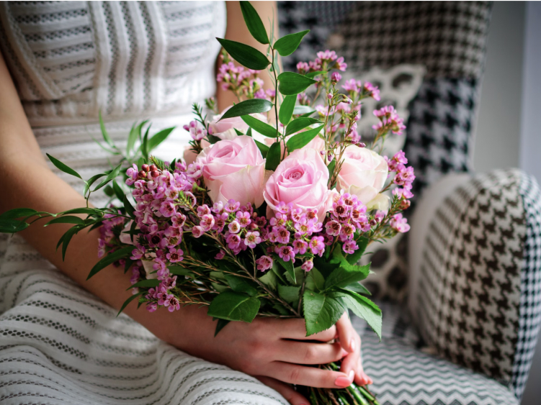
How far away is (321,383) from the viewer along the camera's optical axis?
514mm

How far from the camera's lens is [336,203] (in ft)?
1.31

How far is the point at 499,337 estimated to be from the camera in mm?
735

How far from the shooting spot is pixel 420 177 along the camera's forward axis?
1.10 m

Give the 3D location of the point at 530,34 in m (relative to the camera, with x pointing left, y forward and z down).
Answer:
(-0.71, 1.13, -0.46)

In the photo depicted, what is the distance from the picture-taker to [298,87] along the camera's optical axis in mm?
393

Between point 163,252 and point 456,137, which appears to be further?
point 456,137

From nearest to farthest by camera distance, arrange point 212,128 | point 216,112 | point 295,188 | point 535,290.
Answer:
point 295,188 → point 212,128 → point 216,112 → point 535,290

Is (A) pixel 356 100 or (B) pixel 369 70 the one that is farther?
(B) pixel 369 70

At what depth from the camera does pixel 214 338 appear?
1.73 feet

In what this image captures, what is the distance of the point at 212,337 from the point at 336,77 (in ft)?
1.16

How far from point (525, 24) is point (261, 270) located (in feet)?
4.35

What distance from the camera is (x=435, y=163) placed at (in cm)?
109

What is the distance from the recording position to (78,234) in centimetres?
59

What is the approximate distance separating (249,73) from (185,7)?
1.09ft

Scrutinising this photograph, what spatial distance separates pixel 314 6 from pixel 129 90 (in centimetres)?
70

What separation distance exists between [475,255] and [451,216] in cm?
12

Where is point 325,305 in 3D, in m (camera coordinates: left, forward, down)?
(-0.06, 0.45, 0.11)

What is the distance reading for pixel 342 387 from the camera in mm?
516

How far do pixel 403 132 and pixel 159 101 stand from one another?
664 millimetres

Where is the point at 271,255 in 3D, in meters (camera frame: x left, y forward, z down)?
(0.00, 0.42, 0.05)

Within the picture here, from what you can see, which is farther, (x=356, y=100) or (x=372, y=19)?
(x=372, y=19)

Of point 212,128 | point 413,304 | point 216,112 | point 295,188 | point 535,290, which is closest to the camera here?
point 295,188
